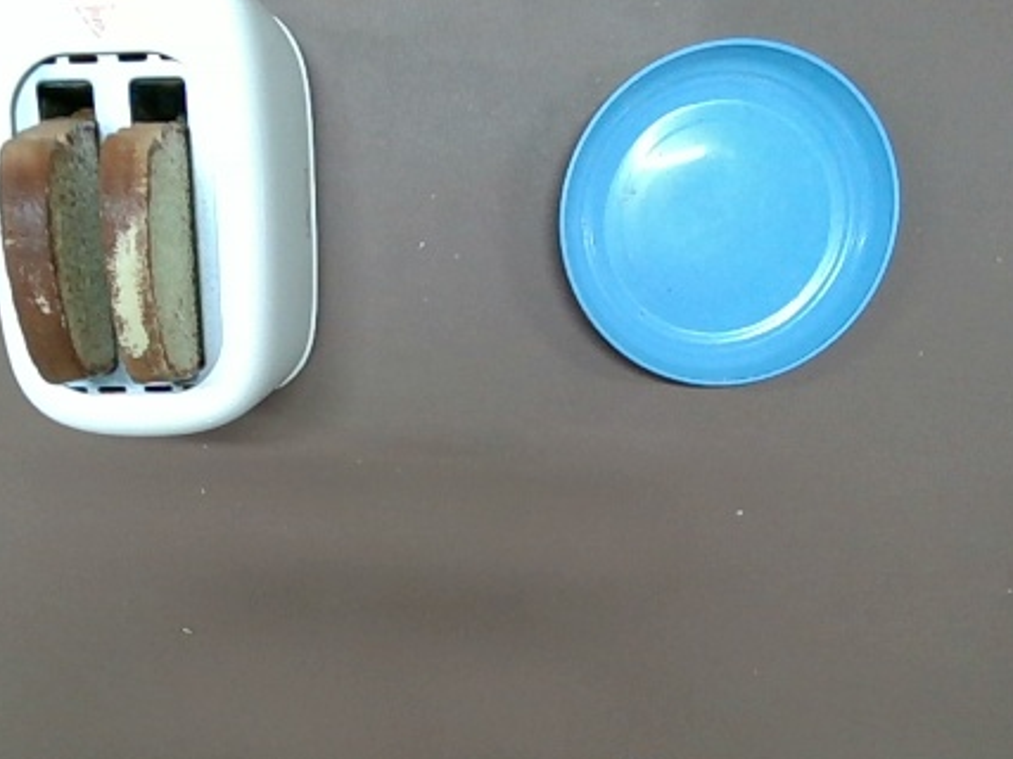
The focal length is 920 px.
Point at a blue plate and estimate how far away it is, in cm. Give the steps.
Position in the image: (729, 207)
Edge pixels: (604, 336), (853, 88)
Apparent size = √((853 − 604)² + (336 − 88)²) = 351 px
Real size ≈ 19.6 cm
Depth = focal length × real size / apparent size = 920 × 19.6 / 351 = 51.4 cm
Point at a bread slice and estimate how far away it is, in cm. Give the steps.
Position in the image: (51, 162)
Edge pixels: (44, 122), (65, 380)
Apparent size = √((65 − 44)² + (380 − 122)²) = 259 px
Real size ≈ 10.3 cm
Depth = focal length × real size / apparent size = 920 × 10.3 / 259 = 36.6 cm
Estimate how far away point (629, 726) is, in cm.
63.9
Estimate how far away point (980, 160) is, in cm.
54.8
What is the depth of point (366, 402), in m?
0.59
